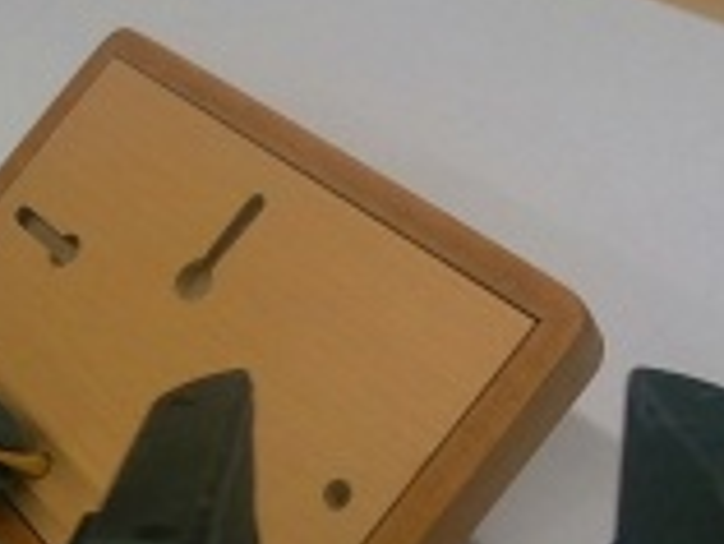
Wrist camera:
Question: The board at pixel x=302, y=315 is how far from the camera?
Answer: 21.6 centimeters.

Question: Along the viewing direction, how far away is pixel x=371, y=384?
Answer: 20.2 centimeters.

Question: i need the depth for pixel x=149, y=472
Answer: 8.0 centimeters.

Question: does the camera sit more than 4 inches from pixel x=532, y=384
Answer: Yes.

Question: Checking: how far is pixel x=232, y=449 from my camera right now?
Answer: 8.5 centimeters.

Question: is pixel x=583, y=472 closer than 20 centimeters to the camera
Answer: No.

